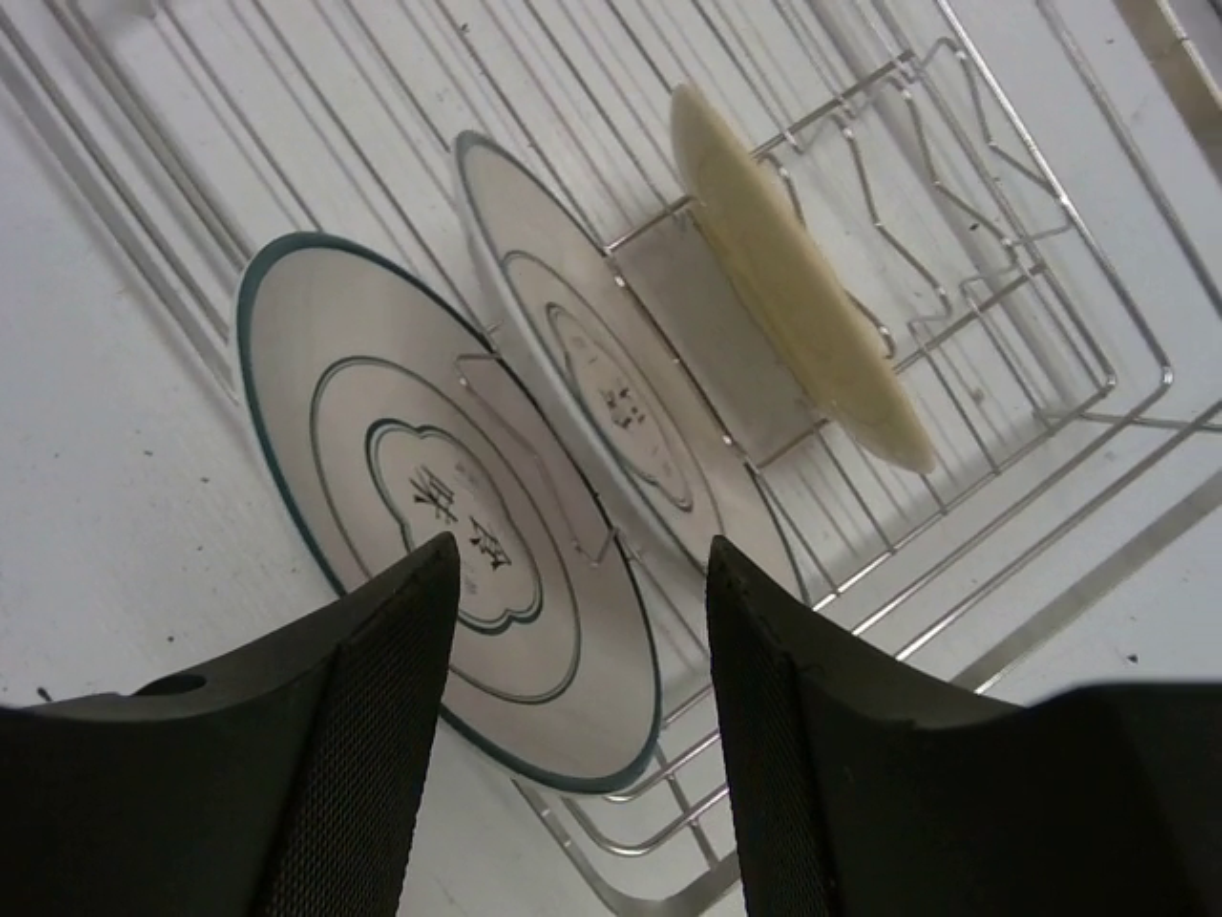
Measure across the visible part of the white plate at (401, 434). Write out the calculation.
Real span ≈ 16.3 cm
Edge pixels: (268, 245), (626, 782)
Span in the image = √((626 - 268)² + (782 - 245)²) = 645 px
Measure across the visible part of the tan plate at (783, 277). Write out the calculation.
Real span ≈ 13.3 cm
Edge pixels: (672, 112), (909, 468)
Span in the image = √((909 - 672)² + (468 - 112)²) = 428 px
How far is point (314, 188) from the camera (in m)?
0.312
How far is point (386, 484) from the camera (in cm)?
20.3
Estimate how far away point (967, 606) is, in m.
0.343
